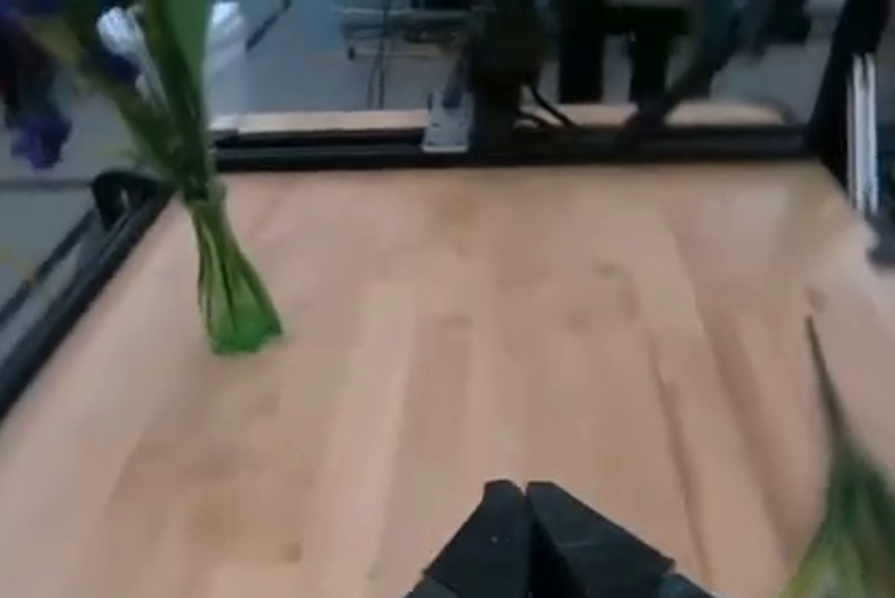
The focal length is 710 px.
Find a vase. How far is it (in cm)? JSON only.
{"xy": [242, 325], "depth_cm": 56.3}
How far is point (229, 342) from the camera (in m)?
0.57
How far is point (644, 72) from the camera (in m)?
1.20
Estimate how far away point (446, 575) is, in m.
0.07
